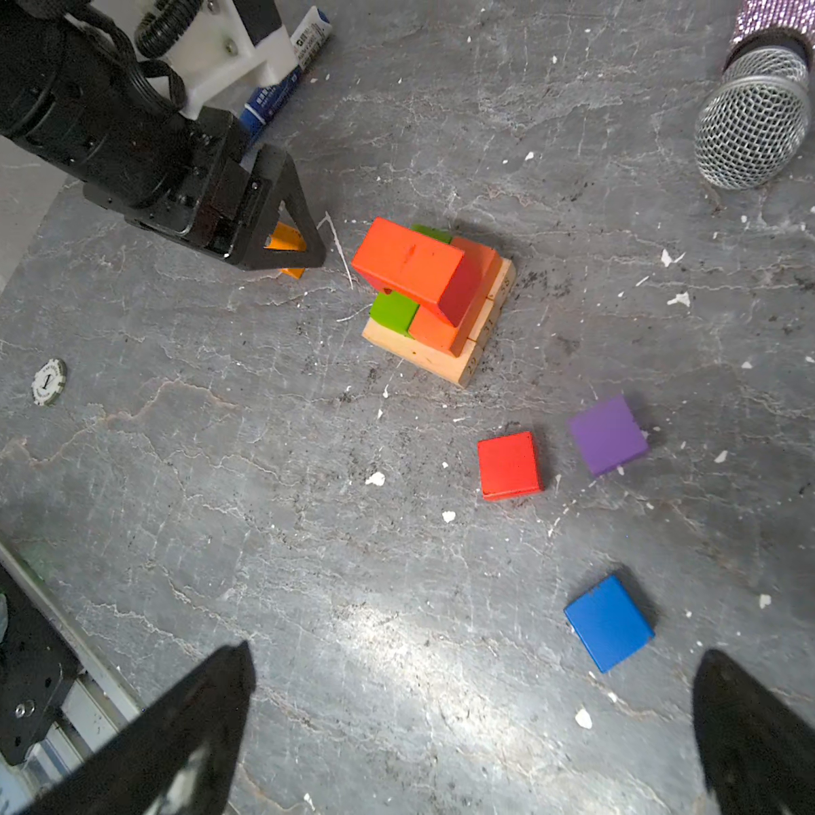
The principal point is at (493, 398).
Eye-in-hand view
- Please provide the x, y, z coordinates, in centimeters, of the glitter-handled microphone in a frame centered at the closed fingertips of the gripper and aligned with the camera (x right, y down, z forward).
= (13.2, -17.6, 11.5)
